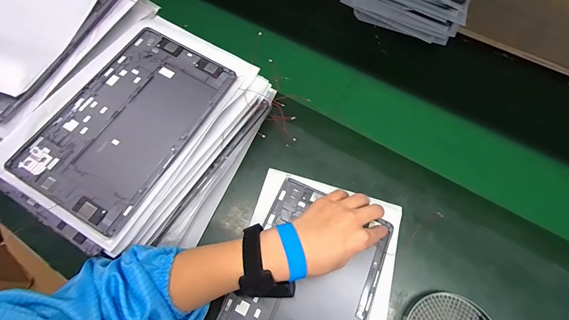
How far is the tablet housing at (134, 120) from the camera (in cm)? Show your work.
Endpoints: (180, 45), (58, 204)
True span ≈ 27.0 cm
Span in pixels = √((180 - 58)² + (204 - 45)²) = 200 px
Focal length ≈ 310 px
Distance = focal length × true span / span in pixels = 310 × 27.0 / 200 = 41.9 cm
